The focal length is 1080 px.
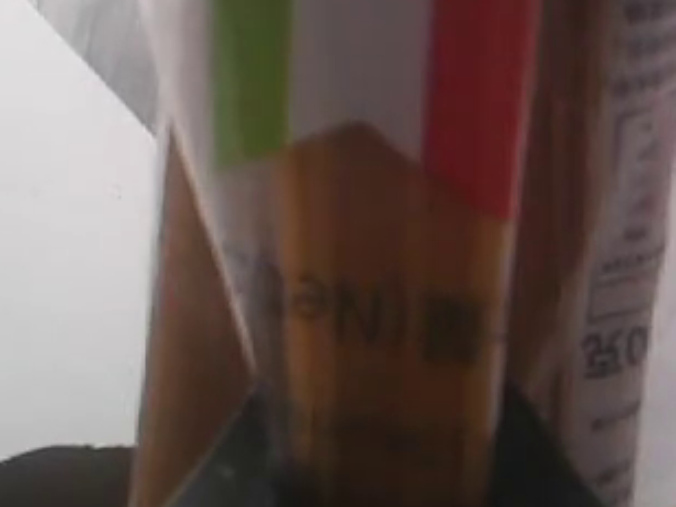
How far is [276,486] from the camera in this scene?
9.7 cm

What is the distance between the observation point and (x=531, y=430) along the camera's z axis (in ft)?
0.345

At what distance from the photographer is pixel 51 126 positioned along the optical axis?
2.062 ft

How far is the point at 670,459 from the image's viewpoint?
0.612m

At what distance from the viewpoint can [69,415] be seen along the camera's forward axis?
0.490 metres

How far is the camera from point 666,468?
0.614 m

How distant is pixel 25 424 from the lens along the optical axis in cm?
48.0

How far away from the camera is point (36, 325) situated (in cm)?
52.0
